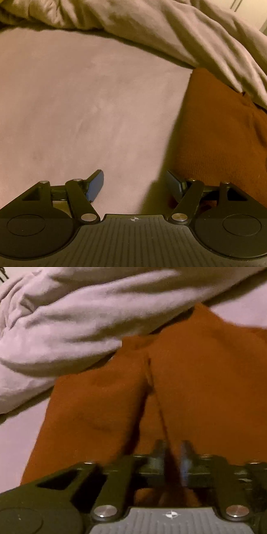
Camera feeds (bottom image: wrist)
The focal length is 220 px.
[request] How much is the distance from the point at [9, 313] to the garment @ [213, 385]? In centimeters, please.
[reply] around 70 cm
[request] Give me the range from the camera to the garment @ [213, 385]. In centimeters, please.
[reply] around 16 cm
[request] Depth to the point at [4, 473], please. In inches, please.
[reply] around 14 in
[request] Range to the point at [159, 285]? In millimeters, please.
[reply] around 264 mm
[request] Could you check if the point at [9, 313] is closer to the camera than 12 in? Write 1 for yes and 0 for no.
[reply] 0
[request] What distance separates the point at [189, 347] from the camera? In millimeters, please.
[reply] around 192 mm
